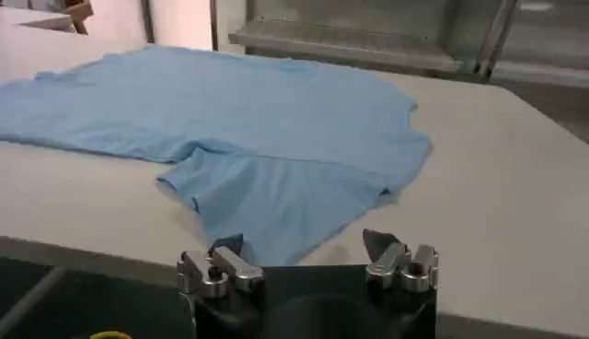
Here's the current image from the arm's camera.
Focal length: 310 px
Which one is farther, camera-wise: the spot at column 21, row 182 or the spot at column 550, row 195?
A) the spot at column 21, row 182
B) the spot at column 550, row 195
B
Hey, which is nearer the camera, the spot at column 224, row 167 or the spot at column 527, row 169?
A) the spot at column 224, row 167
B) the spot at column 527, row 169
A
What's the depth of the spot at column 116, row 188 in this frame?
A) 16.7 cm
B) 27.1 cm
B
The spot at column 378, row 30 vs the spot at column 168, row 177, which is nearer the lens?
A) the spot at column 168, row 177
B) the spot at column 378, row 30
A
